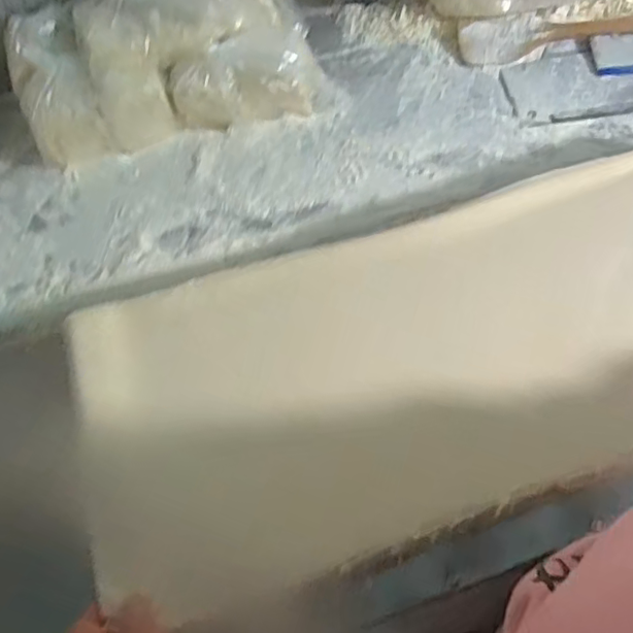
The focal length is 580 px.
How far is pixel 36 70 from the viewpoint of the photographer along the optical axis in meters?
0.693

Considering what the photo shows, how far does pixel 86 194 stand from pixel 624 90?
0.703 meters

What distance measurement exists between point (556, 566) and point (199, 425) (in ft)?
0.900

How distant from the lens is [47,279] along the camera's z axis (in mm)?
676

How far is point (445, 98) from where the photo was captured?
2.472 feet

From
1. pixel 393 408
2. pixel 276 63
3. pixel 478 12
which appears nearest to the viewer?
pixel 393 408

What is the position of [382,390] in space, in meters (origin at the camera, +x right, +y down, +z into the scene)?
(0.056, 0.061, 0.486)

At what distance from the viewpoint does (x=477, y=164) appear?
69.6 centimetres

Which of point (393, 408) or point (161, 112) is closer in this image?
point (393, 408)

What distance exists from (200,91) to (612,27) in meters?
0.560

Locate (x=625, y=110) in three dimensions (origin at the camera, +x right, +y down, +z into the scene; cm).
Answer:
(39.8, -26.5, 71.5)

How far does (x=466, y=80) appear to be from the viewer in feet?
2.504

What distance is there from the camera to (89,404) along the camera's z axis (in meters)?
0.473

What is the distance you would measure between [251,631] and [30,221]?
1.760 ft

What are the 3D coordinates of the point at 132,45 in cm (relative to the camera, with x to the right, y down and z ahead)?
(-21.5, -31.7, 67.7)

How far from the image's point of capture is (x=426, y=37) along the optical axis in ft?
2.653

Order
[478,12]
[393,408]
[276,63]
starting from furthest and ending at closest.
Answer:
1. [478,12]
2. [276,63]
3. [393,408]

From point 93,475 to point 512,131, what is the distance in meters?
0.606

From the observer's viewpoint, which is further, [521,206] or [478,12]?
[478,12]

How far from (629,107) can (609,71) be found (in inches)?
2.62

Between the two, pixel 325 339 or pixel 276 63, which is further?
pixel 276 63

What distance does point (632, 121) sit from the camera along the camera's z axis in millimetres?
713

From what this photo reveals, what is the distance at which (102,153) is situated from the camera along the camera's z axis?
738 mm
